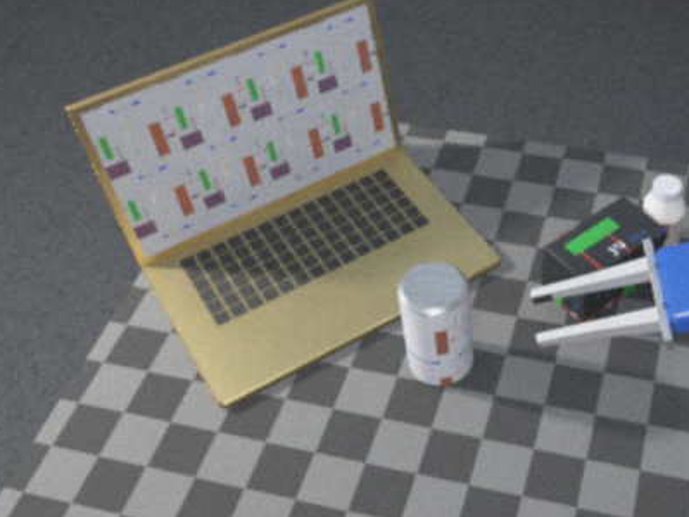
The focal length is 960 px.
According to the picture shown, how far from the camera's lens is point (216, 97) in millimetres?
1047

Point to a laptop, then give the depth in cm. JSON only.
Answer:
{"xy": [273, 196], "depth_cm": 114.6}

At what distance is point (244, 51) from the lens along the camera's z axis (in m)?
1.033

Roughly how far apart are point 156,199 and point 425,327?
1.178 feet

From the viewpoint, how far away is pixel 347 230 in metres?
1.110

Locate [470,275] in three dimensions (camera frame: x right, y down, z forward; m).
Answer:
(0.137, 0.019, 1.041)

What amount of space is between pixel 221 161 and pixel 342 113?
0.493ft

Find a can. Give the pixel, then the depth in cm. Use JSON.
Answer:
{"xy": [437, 322], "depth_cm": 88.4}

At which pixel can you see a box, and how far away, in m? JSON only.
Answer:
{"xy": [600, 251], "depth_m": 0.959}

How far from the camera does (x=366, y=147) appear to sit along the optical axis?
116.8 cm

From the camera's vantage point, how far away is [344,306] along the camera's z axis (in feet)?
3.400

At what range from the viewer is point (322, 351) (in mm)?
1001

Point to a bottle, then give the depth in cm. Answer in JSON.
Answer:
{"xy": [667, 206], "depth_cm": 98.3}

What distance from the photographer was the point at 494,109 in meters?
2.349

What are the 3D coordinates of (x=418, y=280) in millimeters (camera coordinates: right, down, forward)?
(70, 21, 901)

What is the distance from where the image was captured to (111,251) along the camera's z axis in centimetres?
219.5
